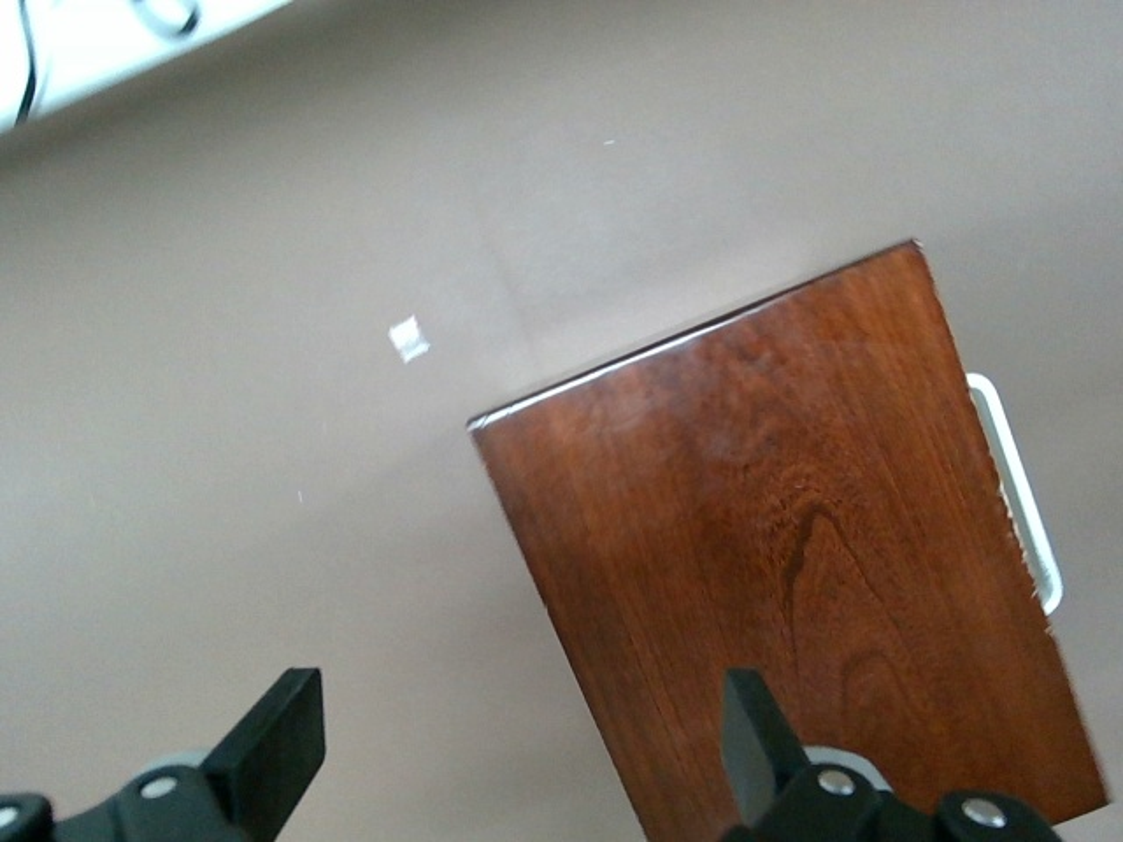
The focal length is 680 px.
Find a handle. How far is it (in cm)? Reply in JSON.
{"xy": [1055, 583], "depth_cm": 58.1}
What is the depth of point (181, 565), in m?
0.593
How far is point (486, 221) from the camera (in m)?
0.555
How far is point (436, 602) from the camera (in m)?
0.592
